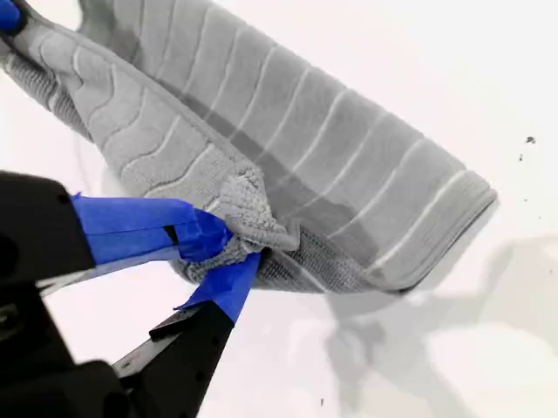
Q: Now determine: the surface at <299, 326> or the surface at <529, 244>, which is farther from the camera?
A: surface at <299, 326>
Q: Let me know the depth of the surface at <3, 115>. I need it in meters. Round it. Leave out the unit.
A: 0.36
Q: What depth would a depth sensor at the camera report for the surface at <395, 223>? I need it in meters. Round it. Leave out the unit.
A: 0.18
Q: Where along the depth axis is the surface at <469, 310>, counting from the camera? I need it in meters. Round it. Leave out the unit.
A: 0.19
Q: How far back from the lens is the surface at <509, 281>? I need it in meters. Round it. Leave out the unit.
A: 0.18
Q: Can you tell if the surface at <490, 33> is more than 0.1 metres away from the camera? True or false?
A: True.
